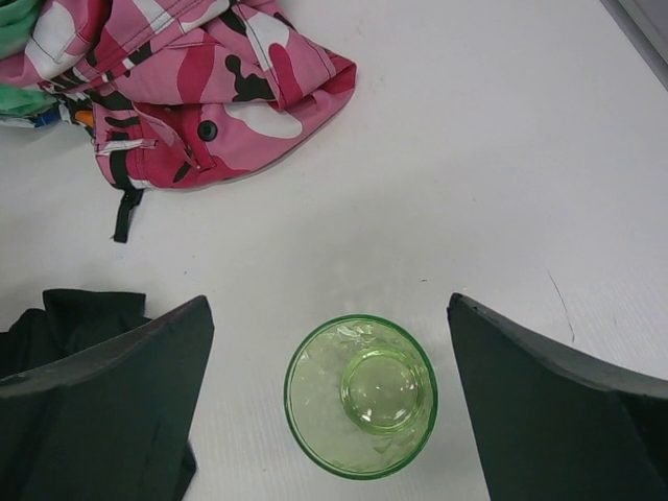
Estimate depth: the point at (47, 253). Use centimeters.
42.5 centimeters
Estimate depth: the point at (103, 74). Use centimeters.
36.9 centimeters
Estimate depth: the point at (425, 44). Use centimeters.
37.5 centimeters
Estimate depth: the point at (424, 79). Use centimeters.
36.4 centimeters
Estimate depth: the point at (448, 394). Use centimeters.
28.3 centimeters
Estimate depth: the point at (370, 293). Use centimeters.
31.9 centimeters
